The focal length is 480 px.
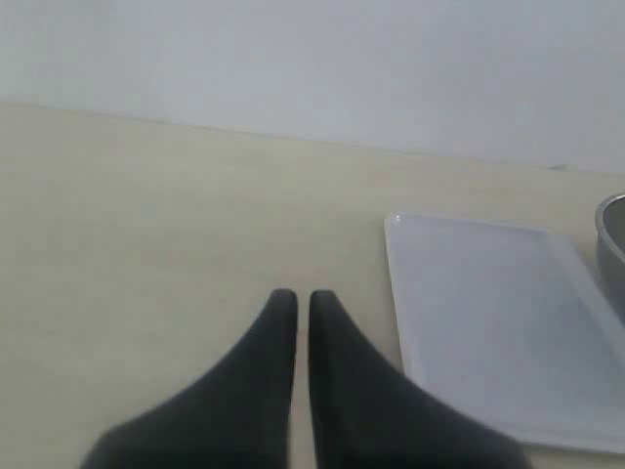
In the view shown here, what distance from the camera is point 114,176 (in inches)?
21.42

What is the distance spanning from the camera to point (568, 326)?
40.4 centimetres

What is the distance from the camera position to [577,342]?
0.389 m

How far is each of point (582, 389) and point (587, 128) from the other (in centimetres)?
41.8

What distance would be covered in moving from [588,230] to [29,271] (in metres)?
0.551

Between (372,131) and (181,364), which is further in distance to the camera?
(372,131)

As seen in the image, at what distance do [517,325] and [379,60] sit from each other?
363 millimetres

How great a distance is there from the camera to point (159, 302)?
15.23 inches

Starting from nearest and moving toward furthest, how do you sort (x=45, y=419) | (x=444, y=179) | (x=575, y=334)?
(x=45, y=419), (x=575, y=334), (x=444, y=179)

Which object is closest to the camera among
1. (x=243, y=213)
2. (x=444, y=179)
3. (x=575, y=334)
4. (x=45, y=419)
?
(x=45, y=419)

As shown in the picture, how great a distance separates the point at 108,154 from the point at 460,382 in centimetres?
46.7

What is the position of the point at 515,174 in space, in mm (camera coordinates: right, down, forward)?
(268, -50, 632)

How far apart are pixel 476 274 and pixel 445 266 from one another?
0.092 feet

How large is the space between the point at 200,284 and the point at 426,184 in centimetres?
31.4

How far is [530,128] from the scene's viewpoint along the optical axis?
0.651 metres

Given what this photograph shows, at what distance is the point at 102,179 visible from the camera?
53.8 cm

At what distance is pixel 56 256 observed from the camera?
42.3 cm

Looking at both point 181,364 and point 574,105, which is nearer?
point 181,364

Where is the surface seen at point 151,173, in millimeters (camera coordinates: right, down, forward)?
(-183, -46, 557)

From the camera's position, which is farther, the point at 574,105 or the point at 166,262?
the point at 574,105

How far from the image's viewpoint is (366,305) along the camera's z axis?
40.3 cm

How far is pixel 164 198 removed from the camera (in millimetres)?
514

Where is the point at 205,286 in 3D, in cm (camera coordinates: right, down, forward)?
(-8.8, 6.2, 40.6)
